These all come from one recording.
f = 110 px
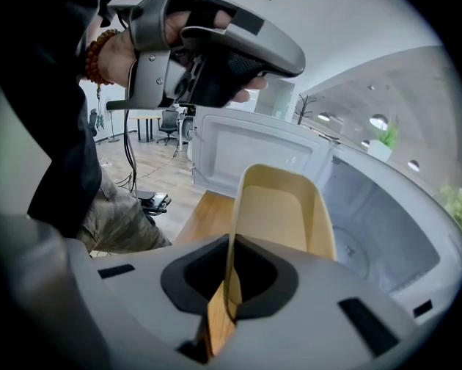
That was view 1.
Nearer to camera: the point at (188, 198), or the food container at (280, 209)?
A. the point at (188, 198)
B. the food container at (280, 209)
B
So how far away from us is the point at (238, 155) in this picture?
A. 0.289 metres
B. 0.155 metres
A
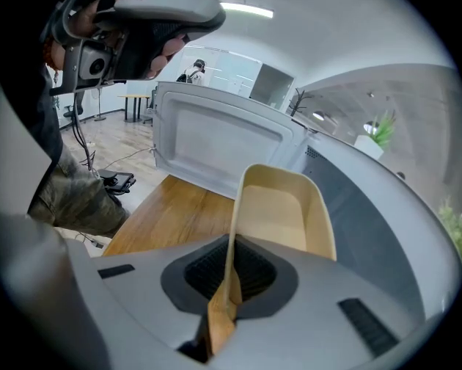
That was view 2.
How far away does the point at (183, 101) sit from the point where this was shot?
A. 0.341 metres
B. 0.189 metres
B
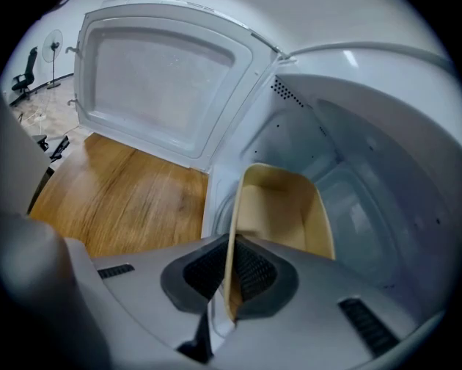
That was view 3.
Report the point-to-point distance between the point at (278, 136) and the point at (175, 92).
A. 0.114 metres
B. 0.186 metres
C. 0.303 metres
B
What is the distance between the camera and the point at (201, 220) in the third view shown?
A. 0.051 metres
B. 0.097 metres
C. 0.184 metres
C
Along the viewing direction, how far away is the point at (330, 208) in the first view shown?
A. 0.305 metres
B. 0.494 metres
A
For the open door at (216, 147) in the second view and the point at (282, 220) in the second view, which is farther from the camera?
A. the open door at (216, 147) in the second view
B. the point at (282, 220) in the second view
A
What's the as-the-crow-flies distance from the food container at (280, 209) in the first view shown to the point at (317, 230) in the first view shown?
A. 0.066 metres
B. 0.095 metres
A
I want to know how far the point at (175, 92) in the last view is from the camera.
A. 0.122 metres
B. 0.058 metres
A
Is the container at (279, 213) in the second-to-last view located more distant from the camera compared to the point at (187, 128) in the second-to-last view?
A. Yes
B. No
B
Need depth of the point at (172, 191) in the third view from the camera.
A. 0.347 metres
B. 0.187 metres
B
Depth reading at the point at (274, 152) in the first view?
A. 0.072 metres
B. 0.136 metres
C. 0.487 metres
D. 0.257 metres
D
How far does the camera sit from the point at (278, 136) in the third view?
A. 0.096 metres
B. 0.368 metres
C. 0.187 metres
C
